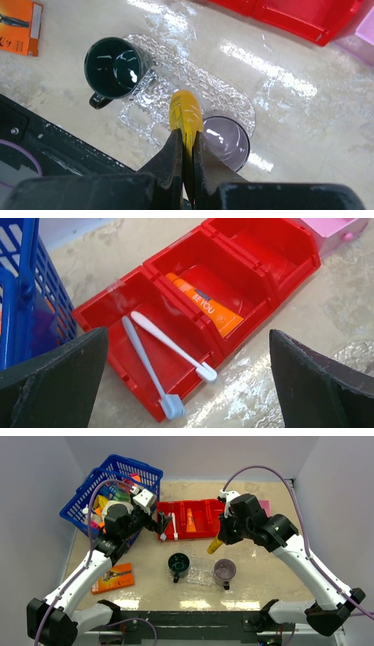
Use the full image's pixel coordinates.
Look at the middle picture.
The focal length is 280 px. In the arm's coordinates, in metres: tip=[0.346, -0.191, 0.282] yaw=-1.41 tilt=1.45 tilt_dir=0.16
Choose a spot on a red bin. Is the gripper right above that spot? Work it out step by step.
Red bin: at (255, 231)
Spot straight below the gripper: (199, 423)
Error right in the image ≈ 0.108 m
Error up in the image ≈ 0.334 m
Image right, in the arm's axes = (cos(yaw), sin(yaw)) = (cos(-1.41), sin(-1.41)) = (0.160, -0.987)
Image up, in the arm's axes = (-sin(yaw), cos(yaw)) = (0.987, 0.160)
Move = error right * image right + error up * image up = 0.108 * (0.160, -0.987) + 0.334 * (0.987, 0.160) = (0.347, -0.053) m
Target = tip + move = (0.346, -0.191) + (0.347, -0.053) = (0.693, -0.244) m
Distance to move = sqrt(0.347^2 + (-0.053)^2) = 0.351 m
Lined up (within 0.02 m)? 0.351 >= 0.02, so no
